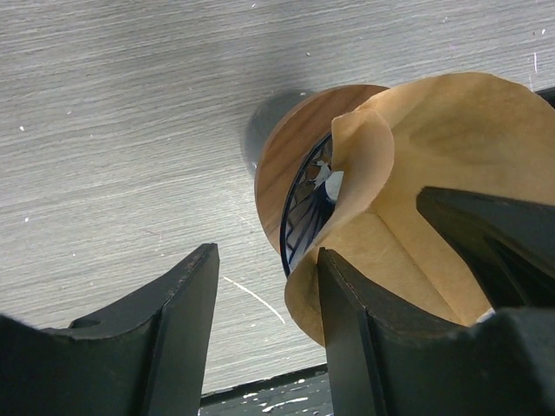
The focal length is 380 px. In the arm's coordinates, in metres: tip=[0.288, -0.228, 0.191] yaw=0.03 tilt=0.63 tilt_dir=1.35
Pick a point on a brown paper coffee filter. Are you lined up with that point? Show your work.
Brown paper coffee filter: at (456, 130)
Going straight down, the gripper lands at: (230, 177)
Offset right in the picture ~ 0.067 m
Offset up in the picture ~ 0.050 m
Picture right, in the arm's axes = (cos(yaw), sin(yaw)) = (cos(0.03), sin(0.03)) = (1.000, 0.030)
Picture up, in the arm's axes = (-sin(yaw), cos(yaw)) = (-0.030, 1.000)
Move = offset right * picture right + offset up * picture up = 0.067 * (1.000, 0.030) + 0.050 * (-0.030, 1.000) = (0.066, 0.052) m
Goal = tip + move = (0.288, -0.228) + (0.066, 0.052) = (0.354, -0.176) m
Distance to move = sqrt(0.066**2 + 0.052**2) = 0.084 m
Lined up (within 0.02 m)? 0.084 >= 0.02, so no
